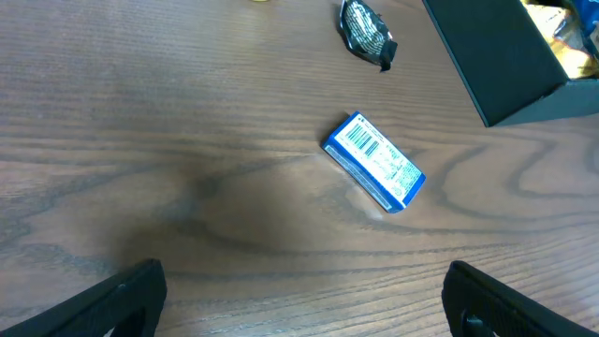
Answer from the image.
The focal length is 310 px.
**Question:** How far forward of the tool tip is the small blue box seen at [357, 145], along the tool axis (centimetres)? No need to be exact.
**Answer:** 14

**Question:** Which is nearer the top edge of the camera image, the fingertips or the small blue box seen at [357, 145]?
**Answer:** the small blue box seen at [357, 145]

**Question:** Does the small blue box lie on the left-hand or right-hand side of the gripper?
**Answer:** right

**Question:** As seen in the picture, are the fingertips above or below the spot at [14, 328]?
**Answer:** above

